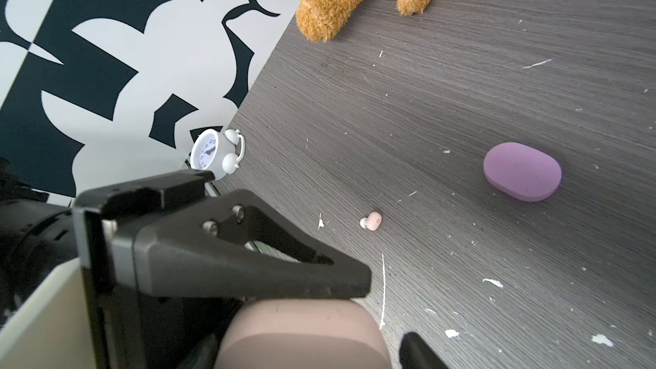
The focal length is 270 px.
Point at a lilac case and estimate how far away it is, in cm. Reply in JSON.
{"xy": [522, 171], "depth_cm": 24.4}
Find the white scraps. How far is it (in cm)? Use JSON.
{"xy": [493, 282], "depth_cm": 25.6}
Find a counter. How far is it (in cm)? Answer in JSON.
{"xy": [571, 325], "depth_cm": 22.0}
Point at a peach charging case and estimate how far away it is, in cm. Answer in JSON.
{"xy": [302, 362], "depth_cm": 8.1}
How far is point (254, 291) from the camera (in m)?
0.090
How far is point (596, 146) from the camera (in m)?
0.240
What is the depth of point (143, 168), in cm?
58.8
